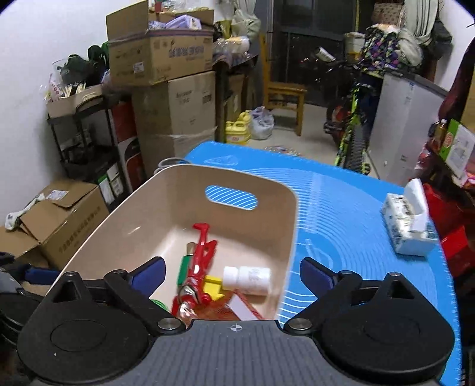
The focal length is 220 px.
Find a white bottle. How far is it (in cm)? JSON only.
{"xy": [251, 280], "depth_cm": 27.1}
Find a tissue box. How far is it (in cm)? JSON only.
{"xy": [396, 210], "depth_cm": 36.2}
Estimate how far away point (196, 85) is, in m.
0.948
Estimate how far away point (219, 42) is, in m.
1.086
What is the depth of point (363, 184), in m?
0.518
